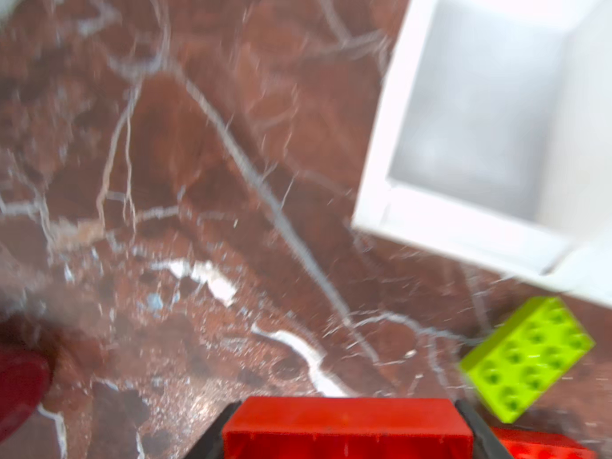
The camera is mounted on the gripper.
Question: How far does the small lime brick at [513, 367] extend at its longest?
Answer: 6.7 centimetres

